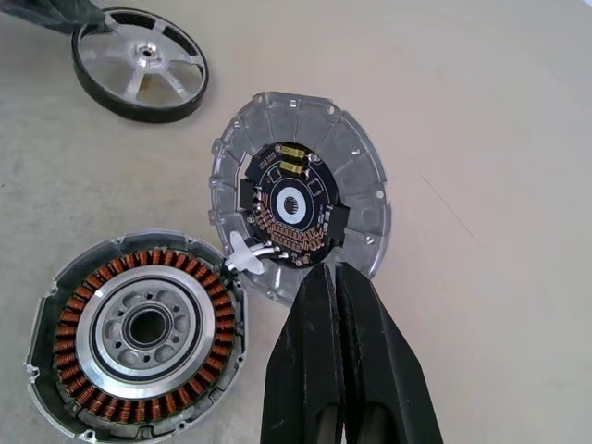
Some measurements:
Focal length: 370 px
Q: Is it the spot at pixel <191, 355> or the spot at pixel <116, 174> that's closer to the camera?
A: It looks like the spot at pixel <191, 355> is nearer.
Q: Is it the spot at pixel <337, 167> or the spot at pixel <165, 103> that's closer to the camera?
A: It looks like the spot at pixel <337, 167> is nearer.
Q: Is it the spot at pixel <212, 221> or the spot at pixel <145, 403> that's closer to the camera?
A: It looks like the spot at pixel <145, 403> is nearer.
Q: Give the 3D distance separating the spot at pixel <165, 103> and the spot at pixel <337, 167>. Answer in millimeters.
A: 157 mm
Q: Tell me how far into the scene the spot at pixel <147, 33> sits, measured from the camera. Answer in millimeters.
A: Approximately 245 mm.
